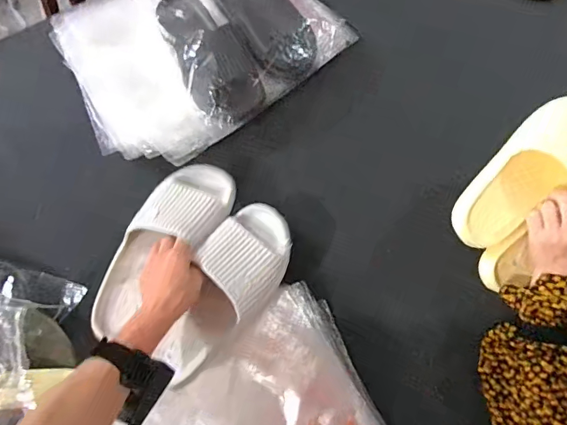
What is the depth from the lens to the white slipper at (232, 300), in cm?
54.4
